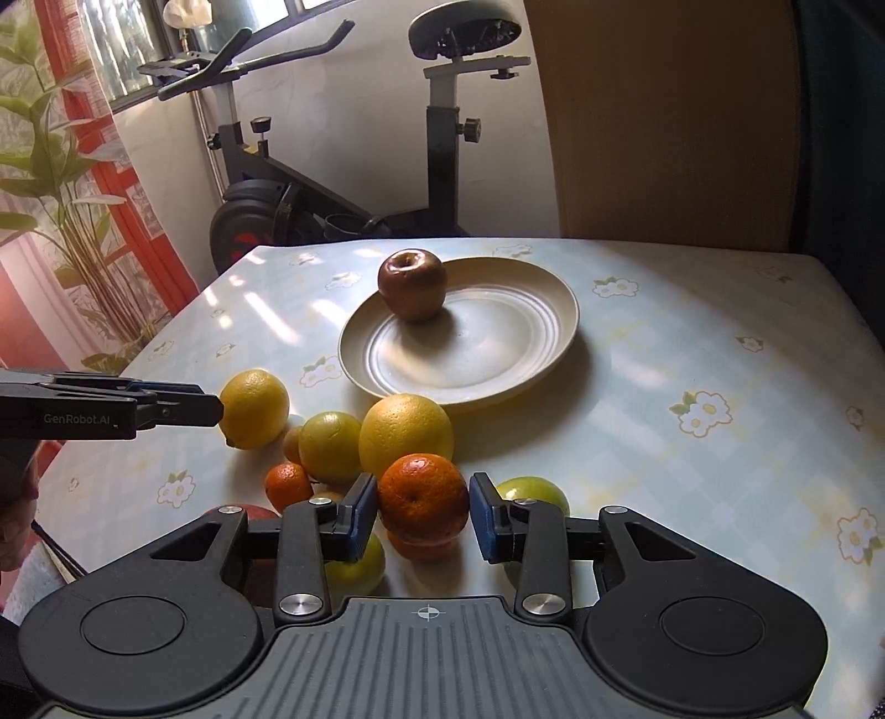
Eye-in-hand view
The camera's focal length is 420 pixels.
To narrow the gap between the apple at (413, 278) and the lemon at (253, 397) by nudging only the lemon, which side of the lemon do you touch, right or left, in the camera's view?
Left.
If a person has spotted the lemon, is looking leftward in the picture the right advice for finding the orange at (422, 490)?
No.
Switching sharp focus from the apple to the orange at (422, 490), should the focus distance move farther or nearer?
Nearer.
